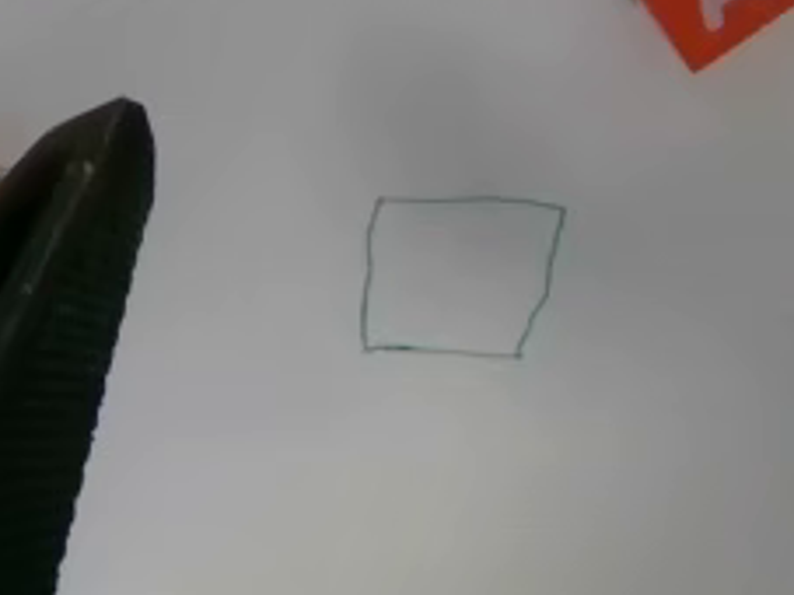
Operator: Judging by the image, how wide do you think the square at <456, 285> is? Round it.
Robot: Best guess: 4 cm.
